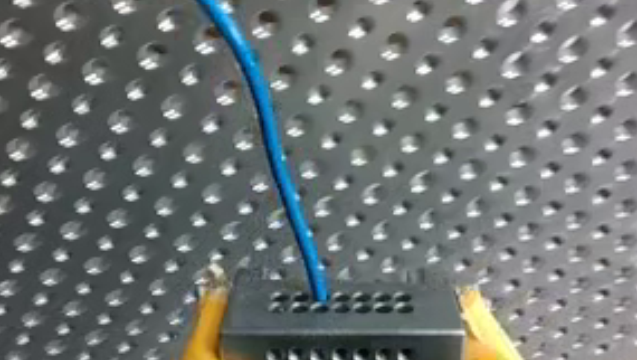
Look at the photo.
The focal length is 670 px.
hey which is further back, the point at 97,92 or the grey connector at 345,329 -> The point at 97,92 is the more distant one.
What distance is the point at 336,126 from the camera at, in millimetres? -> Maybe 253 millimetres.
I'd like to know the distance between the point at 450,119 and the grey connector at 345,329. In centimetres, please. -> About 15.8 centimetres, straight-line.
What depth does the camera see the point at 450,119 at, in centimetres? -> Roughly 25.4 centimetres.
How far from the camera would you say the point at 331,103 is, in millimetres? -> About 248 millimetres from the camera.
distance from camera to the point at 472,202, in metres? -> The depth is 0.281 metres.
